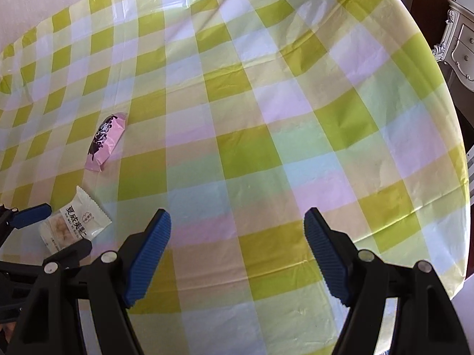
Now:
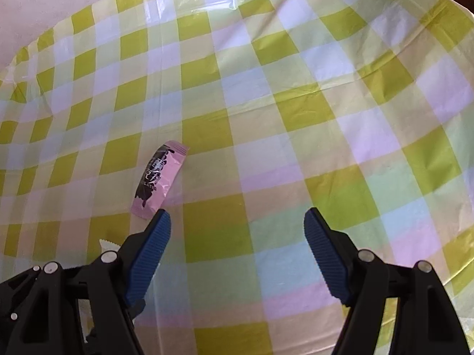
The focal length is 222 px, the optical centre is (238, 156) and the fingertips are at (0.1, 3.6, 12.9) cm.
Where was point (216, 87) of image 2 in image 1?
[161, 72]
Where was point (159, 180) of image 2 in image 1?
[106, 140]
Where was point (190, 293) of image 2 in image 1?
[117, 225]
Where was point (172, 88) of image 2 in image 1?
[128, 75]
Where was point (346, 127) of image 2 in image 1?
[261, 95]
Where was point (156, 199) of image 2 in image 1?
[102, 154]
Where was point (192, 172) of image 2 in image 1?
[132, 135]
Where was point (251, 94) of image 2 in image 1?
[187, 75]
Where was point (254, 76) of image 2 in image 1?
[192, 61]
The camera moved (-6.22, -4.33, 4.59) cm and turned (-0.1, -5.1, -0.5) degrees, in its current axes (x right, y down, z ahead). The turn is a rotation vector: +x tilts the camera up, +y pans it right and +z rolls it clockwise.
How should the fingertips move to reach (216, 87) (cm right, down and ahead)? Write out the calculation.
Match in image 1: (161, 72)
Lens distortion: too large to triangulate
Depth: about 28.1 cm
Right of the camera: about -2.8 cm
Down from the camera: about -9.1 cm
Offset = (right, down, depth) - fingertips = (-2.8, -9.1, 28.1) - (0.1, 3.6, 12.9) = (-2.9, -12.7, 15.2) cm
Between the fingers? no
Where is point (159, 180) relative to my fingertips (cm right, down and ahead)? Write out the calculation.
Match in image 1: (106, 140)
Lens distortion: too large to triangulate
Depth: about 19.8 cm
Right of the camera: about -7.3 cm
Down from the camera: about 2.3 cm
Offset = (right, down, depth) - fingertips = (-7.3, 2.3, 19.8) - (0.1, 3.6, 12.9) = (-7.4, -1.3, 6.9) cm
Between the fingers? no
